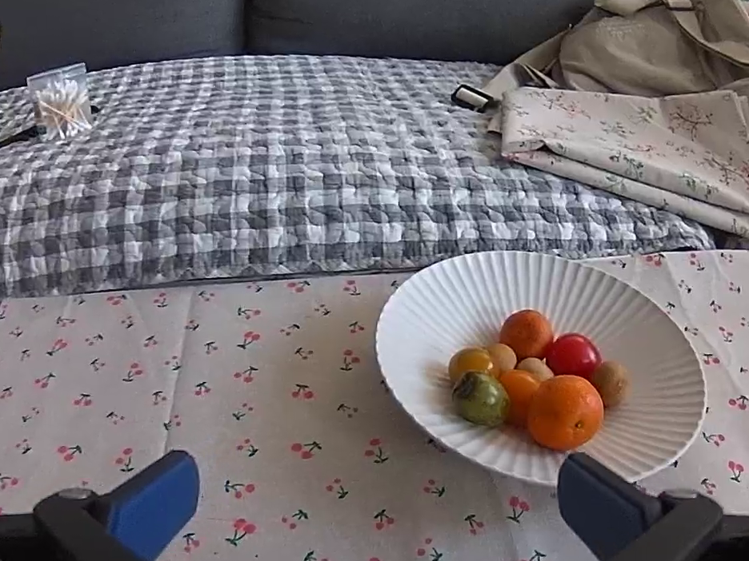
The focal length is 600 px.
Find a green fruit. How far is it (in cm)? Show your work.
Position in the image: (481, 399)
Endpoints: (454, 388), (507, 409)
Size in the image = sqrt((507 - 454)^2 + (409 - 388)^2) = 57 px
Physical size: about 3.3 cm
Distance from the camera = focal length * physical size / size in the image = 600 * 3.3 / 57 = 34.7 cm
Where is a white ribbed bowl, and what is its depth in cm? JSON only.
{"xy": [454, 305], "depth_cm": 41.4}
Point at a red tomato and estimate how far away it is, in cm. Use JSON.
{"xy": [570, 356], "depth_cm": 37.1}
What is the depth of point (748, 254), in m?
0.490
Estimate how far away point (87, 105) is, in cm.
60.8
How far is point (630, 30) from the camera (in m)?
0.727
